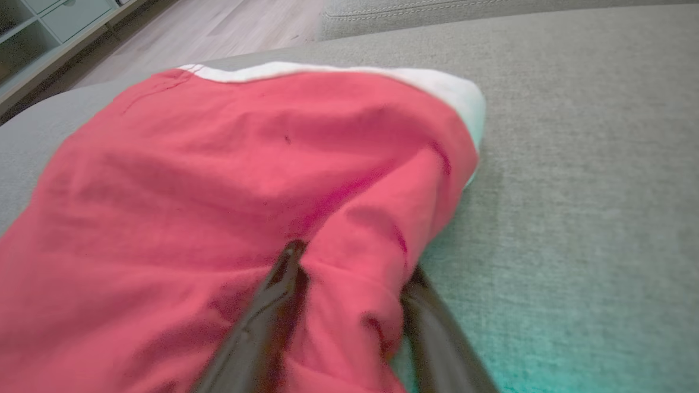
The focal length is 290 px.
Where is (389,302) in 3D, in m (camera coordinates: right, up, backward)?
(0.010, -0.026, -0.069)

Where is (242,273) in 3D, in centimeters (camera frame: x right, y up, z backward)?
(-3.3, -2.3, -8.6)

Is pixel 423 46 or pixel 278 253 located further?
pixel 423 46

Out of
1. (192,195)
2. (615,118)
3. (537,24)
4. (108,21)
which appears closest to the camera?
(192,195)

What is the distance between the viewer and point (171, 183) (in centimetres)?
9.2

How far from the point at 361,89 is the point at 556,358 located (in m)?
0.10

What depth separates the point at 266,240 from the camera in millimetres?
95

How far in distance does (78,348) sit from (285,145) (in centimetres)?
8.0

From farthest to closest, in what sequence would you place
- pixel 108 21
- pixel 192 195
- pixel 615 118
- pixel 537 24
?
pixel 108 21 > pixel 537 24 > pixel 615 118 > pixel 192 195

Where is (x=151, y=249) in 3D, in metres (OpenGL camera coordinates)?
(-0.059, -0.016, -0.084)

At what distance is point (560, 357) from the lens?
0.07 metres

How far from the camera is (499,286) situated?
8.5 centimetres

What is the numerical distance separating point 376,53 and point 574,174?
0.488 ft

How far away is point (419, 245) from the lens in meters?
0.08

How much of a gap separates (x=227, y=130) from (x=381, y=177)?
57mm

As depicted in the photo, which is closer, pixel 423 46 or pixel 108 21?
pixel 423 46

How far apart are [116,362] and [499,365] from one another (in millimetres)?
95

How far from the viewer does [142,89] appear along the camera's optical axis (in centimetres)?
14.3

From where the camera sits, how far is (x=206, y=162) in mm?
95

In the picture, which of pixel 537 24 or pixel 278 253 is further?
pixel 537 24

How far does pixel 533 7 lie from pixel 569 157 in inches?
11.84

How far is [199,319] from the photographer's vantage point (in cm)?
7.2

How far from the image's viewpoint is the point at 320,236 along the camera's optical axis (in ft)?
0.27
